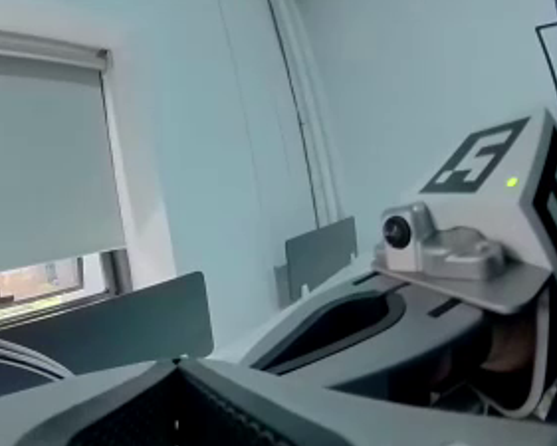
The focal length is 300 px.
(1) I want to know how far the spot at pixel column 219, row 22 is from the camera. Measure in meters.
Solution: It's 1.171 meters away.
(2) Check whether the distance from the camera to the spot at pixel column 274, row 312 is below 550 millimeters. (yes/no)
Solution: No.
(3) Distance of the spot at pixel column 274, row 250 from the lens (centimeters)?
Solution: Estimated at 129.1 centimeters.
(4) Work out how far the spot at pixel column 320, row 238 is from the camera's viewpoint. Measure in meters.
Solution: Estimated at 1.374 meters.
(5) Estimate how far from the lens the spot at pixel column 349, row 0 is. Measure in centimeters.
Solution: The camera is 172.4 centimeters from the spot at pixel column 349, row 0.
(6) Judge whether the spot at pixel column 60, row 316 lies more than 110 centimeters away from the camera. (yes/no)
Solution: No.
